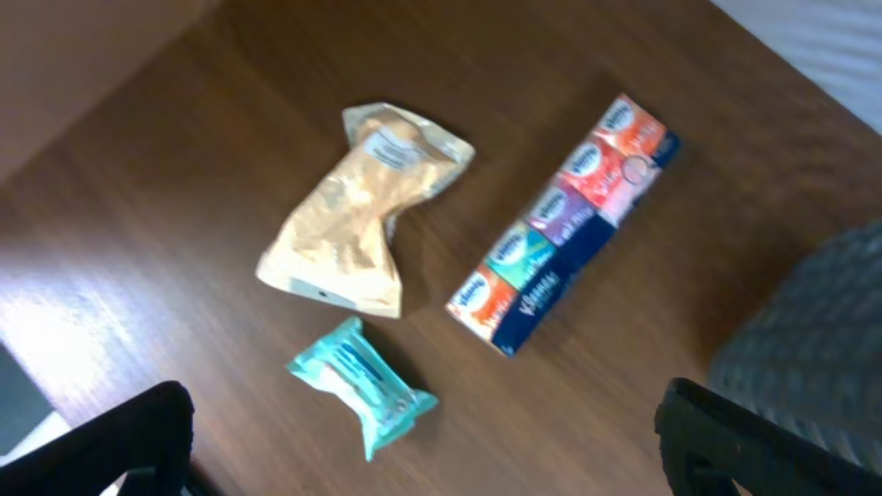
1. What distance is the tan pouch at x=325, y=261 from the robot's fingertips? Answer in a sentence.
Right now, the tan pouch at x=325, y=261 is 35.2 cm from the gripper tips.
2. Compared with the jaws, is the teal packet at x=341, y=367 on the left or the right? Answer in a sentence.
In the photo, the teal packet at x=341, y=367 is found to the left of the gripper.
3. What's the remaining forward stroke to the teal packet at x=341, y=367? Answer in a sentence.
Along where the gripper points, the separation between its tips and the teal packet at x=341, y=367 is 24.3 cm.
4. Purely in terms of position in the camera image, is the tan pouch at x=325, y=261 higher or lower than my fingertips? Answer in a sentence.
In the camera image, the tan pouch at x=325, y=261 appears higher than the fingertips.
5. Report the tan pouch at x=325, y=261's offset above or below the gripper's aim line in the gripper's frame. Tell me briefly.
It's 12.7 cm down.
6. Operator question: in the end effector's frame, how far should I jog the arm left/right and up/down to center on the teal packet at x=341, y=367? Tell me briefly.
You'd move 9.0 cm to the left and 20.0 cm down.
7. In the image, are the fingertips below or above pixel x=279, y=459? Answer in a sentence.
The fingertips appear above pixel x=279, y=459 in the image.
